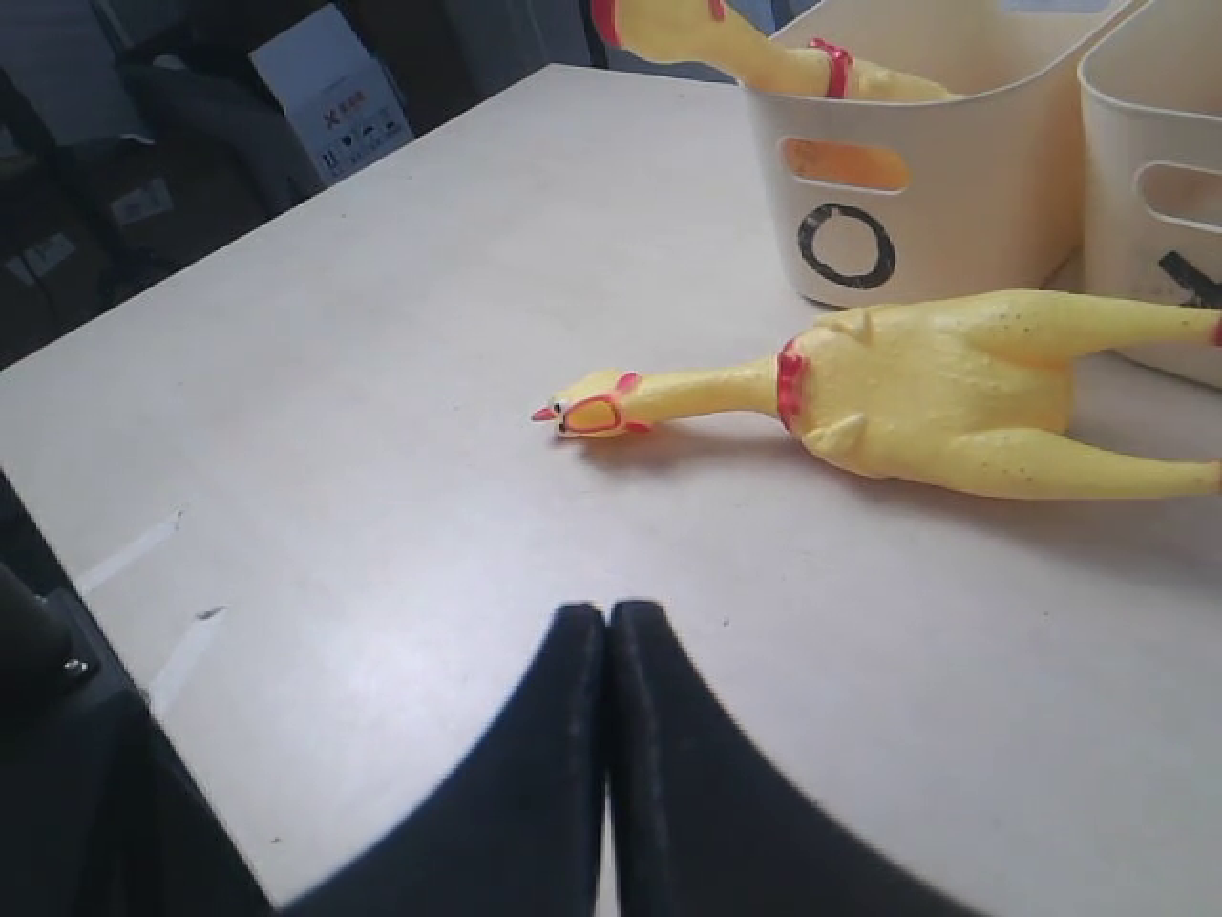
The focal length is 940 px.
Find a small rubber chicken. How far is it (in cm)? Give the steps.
Location: (948, 392)
Edge pixels: (877, 306), (877, 476)
Size in the image = 476 - 306 = 170 px
Physical size ~ 8.3 cm
Distance = focal length * physical size / size in the image = 940 * 8.3 / 170 = 45.9 cm
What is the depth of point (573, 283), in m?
0.71
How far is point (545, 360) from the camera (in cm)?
63.7
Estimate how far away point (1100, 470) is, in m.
0.38
